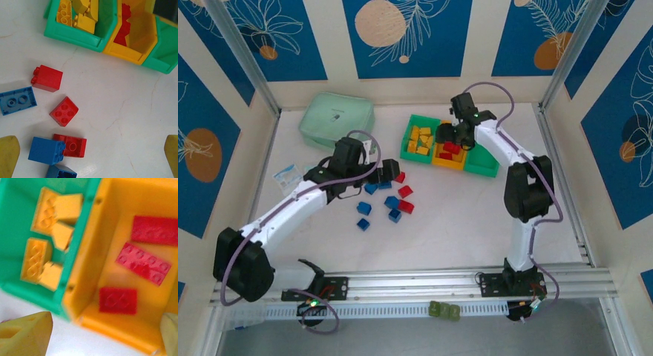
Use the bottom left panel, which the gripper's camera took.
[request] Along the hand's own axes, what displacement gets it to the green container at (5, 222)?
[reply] Using the gripper's own axes, the move from the fingertips to the green container at (5, 222) is 4.9 in left, 1.6 in up and 4.5 in forward.
